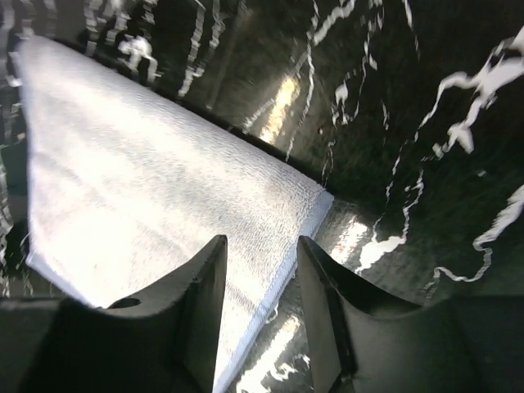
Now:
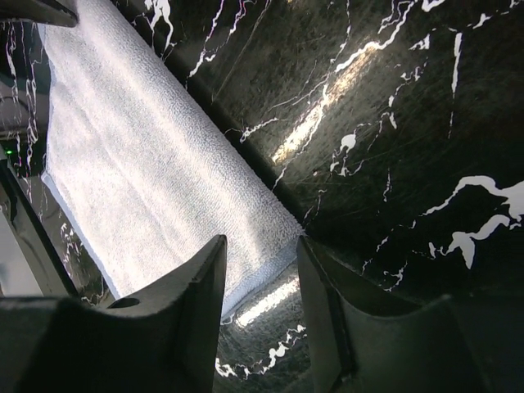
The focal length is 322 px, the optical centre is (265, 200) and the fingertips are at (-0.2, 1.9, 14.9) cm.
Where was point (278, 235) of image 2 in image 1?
[305, 195]
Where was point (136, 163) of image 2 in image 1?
[142, 194]
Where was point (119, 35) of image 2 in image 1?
[105, 79]
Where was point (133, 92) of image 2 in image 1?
[127, 128]
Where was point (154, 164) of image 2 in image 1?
[163, 187]
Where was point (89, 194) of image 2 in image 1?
[90, 253]
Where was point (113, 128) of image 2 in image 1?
[109, 172]
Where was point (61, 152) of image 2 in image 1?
[49, 223]
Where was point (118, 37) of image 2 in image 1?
[104, 81]
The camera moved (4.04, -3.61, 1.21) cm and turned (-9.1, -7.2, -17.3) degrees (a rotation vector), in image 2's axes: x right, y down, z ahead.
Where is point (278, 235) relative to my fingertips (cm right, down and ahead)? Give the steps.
Same point in image 1: (305, 195)
Lens distortion: small
With the camera's turn undone = (305, 195) rotated by (9.1, 7.2, 17.3) degrees = (355, 162)
Parallax in x = 355 - 278 = 77 px
Pixels from centre = 355 - 265 = 90 px
Depth = (focal length × move right - pixels from centre × move ahead) / parallax = (322 × 4.04 - 90 × 1.21) / 77 = (1300.88 - 108.9) / 77 = 1191.98 / 77 = 15.5 cm
Right of the camera = (x - centre x) × depth / focal length = (278 - 265) × 15.5 / 322 = 0.6 cm
Down from the camera = (y - centre y) × depth / focal length = (235 - 200) × 15.5 / 322 = 1.7 cm
Offset = (right, down, depth) - fingertips = (0.6, 1.7, 15.5) - (-0.2, 1.9, 14.9) = (0.8, -0.2, 0.6) cm
Would the fingertips close on that exact spot? maybe
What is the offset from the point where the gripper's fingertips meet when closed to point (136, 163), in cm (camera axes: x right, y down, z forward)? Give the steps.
Same point in image 1: (142, 194)
Lens distortion: small
With the camera's turn undone = (142, 194) rotated by (9.1, 7.2, 17.3) degrees = (198, 114)
Parallax in x = 198 - 136 = 62 px
Pixels from centre = 198 - 265 = -67 px
Depth = (focal length × move right - pixels from centre × move ahead) / parallax = (322 × 4.04 - (-67) × 1.21) / 62 = (1300.88 - (-81.07)) / 62 = 1381.95 / 62 = 22.3 cm
Right of the camera = (x - centre x) × depth / focal length = (136 - 265) × 22.3 / 322 = -8.9 cm
Down from the camera = (y - centre y) × depth / focal length = (163 - 200) × 22.3 / 322 = -2.6 cm
Offset = (right, down, depth) - fingertips = (-8.9, -2.6, 22.3) - (-0.2, 1.9, 14.9) = (-8.7, -4.5, 7.4) cm
Would the fingertips close on that exact spot? no
